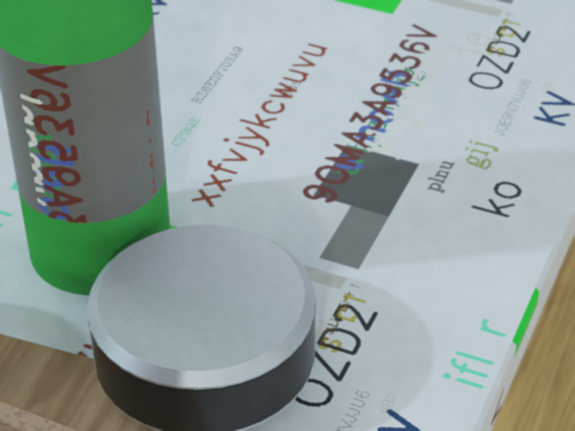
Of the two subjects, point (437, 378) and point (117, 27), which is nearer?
point (117, 27)

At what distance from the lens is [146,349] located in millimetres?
500

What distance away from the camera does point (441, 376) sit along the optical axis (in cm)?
53.9

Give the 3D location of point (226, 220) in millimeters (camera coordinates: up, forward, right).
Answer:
(-2, 607, -27)

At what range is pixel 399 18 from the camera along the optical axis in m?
0.723

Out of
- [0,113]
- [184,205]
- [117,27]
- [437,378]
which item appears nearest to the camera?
[117,27]

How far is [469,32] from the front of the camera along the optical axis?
713mm

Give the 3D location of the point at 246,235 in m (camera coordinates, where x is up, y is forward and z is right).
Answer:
(-0.008, 0.544, -0.016)

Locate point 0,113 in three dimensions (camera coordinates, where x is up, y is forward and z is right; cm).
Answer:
(4.8, 66.4, -13.6)

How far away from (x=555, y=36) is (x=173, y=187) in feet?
0.723

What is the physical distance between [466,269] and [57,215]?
0.557ft

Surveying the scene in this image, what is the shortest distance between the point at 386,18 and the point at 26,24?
27.8 centimetres

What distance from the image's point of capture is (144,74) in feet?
1.701

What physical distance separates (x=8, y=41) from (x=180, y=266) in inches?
4.16

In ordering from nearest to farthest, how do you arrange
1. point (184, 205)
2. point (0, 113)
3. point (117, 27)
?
point (117, 27), point (184, 205), point (0, 113)

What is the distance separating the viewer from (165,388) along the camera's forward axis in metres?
0.494

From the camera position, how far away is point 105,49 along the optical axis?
49.7cm

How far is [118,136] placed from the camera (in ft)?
1.718

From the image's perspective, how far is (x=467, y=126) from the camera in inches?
25.82

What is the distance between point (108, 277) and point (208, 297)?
0.131 feet

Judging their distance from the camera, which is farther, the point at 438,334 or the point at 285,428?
the point at 438,334

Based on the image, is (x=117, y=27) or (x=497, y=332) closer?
(x=117, y=27)

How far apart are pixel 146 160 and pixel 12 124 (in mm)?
52
